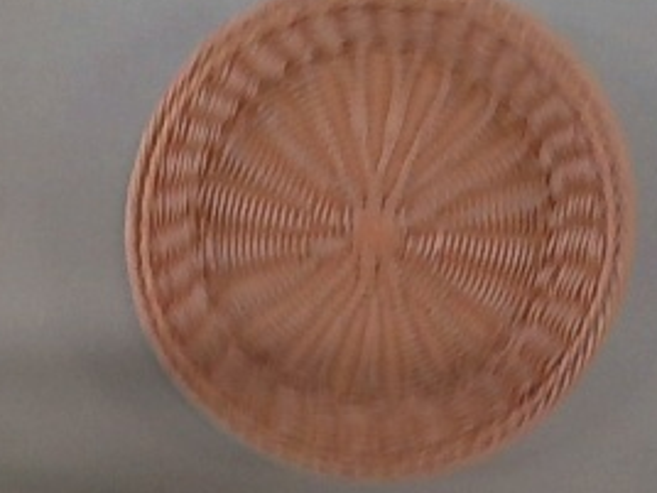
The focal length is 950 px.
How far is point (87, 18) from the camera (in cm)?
57.5
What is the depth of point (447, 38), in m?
0.543
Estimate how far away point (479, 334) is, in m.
0.603
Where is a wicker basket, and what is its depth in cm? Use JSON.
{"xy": [381, 197], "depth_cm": 58.5}
